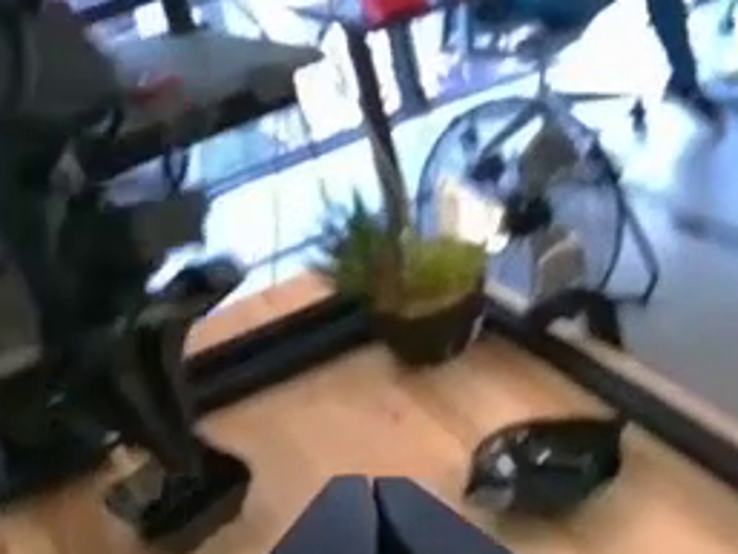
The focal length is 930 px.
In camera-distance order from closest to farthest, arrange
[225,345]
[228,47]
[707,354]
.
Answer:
[225,345] → [228,47] → [707,354]

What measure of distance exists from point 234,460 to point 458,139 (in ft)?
6.345

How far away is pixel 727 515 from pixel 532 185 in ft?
5.784

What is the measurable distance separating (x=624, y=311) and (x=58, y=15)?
84.69 inches

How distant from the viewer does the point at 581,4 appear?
3.164 m

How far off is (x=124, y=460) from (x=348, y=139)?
9.671 ft

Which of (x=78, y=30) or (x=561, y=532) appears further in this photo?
(x=561, y=532)

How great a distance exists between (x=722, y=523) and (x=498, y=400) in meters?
0.191

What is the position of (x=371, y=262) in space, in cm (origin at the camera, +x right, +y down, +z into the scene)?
(0.0, -1.0, 71.2)

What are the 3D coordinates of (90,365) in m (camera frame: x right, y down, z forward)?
(-0.140, 0.045, 0.455)

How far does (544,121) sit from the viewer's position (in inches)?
95.36

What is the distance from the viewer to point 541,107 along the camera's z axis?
8.228ft

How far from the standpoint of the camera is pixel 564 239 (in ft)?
7.338

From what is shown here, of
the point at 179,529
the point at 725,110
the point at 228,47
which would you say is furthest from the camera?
the point at 725,110

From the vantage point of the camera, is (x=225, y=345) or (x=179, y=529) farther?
(x=225, y=345)

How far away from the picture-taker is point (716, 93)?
3.556 meters

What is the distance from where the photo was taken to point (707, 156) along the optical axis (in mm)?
3146

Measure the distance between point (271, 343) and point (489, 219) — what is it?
152.6 cm

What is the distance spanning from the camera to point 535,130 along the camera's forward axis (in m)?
2.371

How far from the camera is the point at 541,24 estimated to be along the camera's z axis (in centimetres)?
331.6

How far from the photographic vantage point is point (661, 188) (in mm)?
3034

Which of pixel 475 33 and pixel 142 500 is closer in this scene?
pixel 142 500

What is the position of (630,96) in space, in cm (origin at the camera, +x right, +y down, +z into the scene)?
(97.3, -67.3, 365.8)
